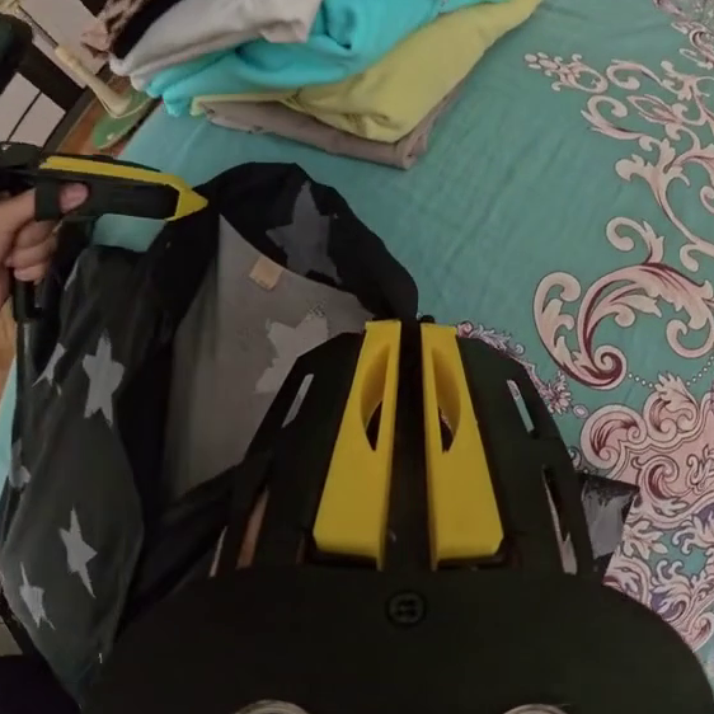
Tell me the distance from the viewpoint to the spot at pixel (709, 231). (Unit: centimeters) That's 19.6 cm.
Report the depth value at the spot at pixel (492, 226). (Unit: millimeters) Close to 255 mm.
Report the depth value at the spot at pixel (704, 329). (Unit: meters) About 0.192 m from the camera.
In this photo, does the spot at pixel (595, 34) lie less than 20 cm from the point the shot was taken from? No
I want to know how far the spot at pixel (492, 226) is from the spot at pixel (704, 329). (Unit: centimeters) It's about 19.7 cm.
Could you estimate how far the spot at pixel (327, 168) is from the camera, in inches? I'd say 12.1 in.
